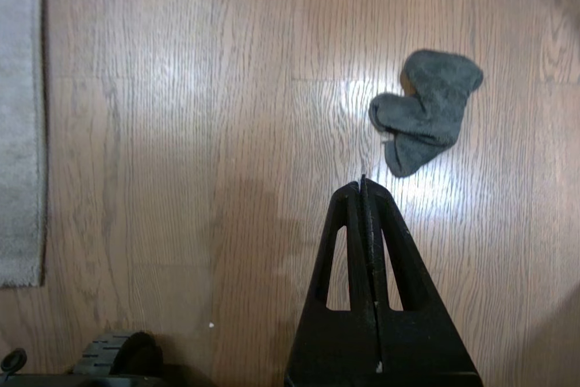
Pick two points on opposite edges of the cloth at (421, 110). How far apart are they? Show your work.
Real size ≈ 19.2 cm
Endpoints: (384, 156), (466, 57)
Apparent size = √((466 − 384)² + (156 − 57)²) = 129 px
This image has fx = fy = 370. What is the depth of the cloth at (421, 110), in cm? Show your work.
Depth = focal length × real size ÷ apparent size = 370 × 19.2 ÷ 129 = 55.1 cm
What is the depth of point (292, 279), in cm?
58.8
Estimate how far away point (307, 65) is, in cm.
58.0
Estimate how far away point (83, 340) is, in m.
0.60
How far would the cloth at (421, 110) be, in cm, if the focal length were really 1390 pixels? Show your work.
Depth = focal length × real size ÷ apparent size = 1390 × 19.2 ÷ 129 = 206.9 cm
